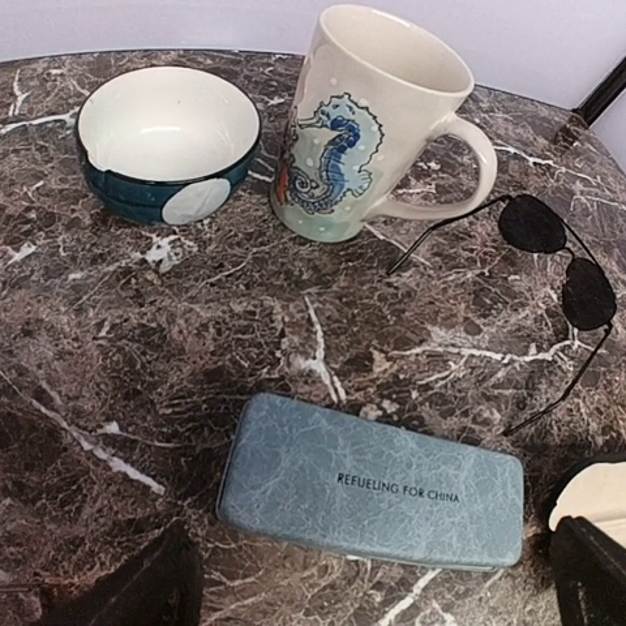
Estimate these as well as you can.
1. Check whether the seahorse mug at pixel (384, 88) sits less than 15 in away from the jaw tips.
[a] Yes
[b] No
a
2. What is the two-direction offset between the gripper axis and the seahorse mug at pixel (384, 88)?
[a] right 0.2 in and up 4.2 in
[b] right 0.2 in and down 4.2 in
a
